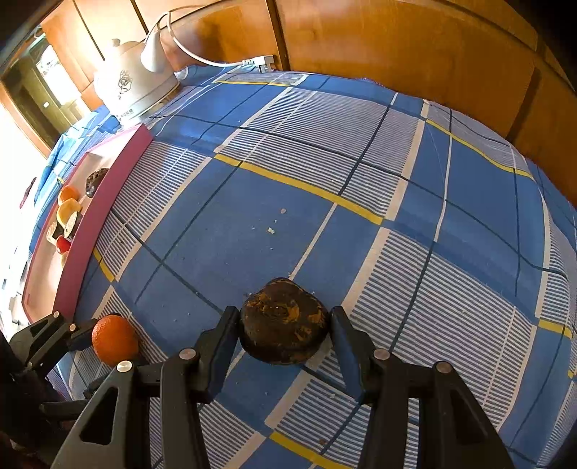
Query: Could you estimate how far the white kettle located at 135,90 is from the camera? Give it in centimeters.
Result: 24.0
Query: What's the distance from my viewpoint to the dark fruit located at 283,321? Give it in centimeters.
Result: 10.5
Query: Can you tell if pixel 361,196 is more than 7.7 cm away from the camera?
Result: yep
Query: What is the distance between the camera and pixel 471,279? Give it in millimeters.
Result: 114
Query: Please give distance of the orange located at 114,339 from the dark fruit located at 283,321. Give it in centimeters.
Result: 12.1
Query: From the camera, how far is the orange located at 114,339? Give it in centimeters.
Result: 11.2
